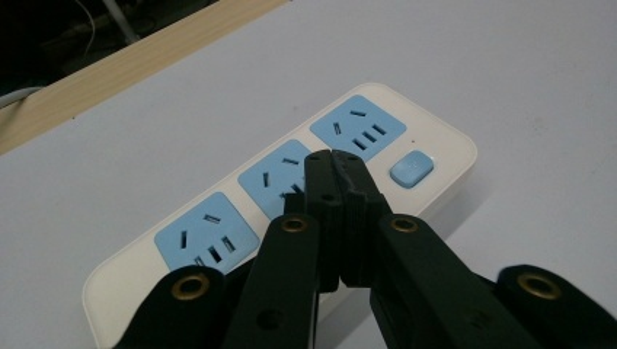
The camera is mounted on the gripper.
Operator: The gripper's maximum opening is 30mm. Is the blue button seen at (411, 170) too wide to go between the fingers? Write 1 for yes and 0 for no.
Robot: 0
Operator: With the strip seen at (240, 191) as the goal, is the required motion of the blue button seen at (411, 170) to the left or to the right in the image?
Robot: left
